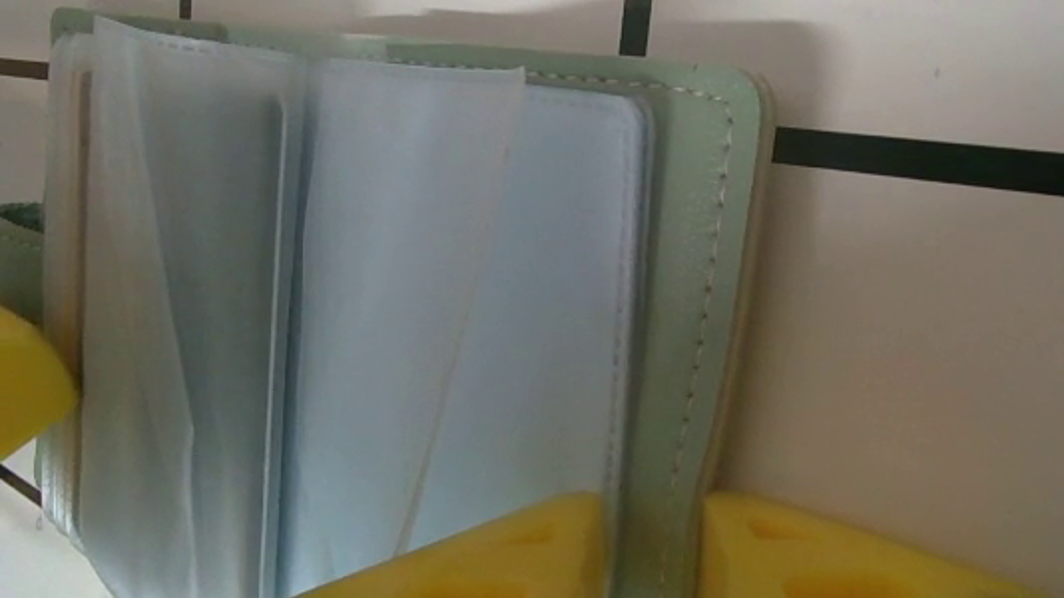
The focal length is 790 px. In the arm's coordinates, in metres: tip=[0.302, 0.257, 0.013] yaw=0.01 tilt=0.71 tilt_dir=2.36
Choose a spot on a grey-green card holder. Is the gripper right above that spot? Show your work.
Grey-green card holder: pixel (702, 294)
Going straight down, the gripper lands at: (654, 530)
Gap right in the picture ~ 0.010 m
Gap up in the picture ~ 0.028 m
Picture right, in the arm's axes = (cos(yaw), sin(yaw)) = (cos(0.01), sin(0.01)) = (1.000, 0.010)
Picture up, in the arm's axes = (-sin(yaw), cos(yaw)) = (-0.010, 1.000)
Move = gap right * picture right + gap up * picture up = 0.010 * (1.000, 0.010) + 0.028 * (-0.010, 1.000) = (0.010, 0.028) m
Goal = tip + move = (0.302, 0.257) + (0.010, 0.028) = (0.312, 0.285) m
Distance to move = sqrt(0.010**2 + 0.028**2) = 0.030 m
Lined up (within 0.02 m)? 0.030 >= 0.02, so no
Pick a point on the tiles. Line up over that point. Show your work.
Tiles: pixel (997, 353)
Going straight down, the gripper lands at: (654, 530)
Gap right in the picture ~ 0.037 m
Gap up in the picture ~ 0.022 m
Picture right, in the arm's axes = (cos(yaw), sin(yaw)) = (cos(0.01), sin(0.01)) = (1.000, 0.010)
Picture up, in the arm's axes = (-sin(yaw), cos(yaw)) = (-0.010, 1.000)
Move = gap right * picture right + gap up * picture up = 0.037 * (1.000, 0.010) + 0.022 * (-0.010, 1.000) = (0.037, 0.022) m
Goal = tip + move = (0.302, 0.257) + (0.037, 0.022) = (0.339, 0.279) m
Distance to move = sqrt(0.037**2 + 0.022**2) = 0.043 m
Lined up before the move (within 0.02 m)? 0.043 >= 0.02, so no
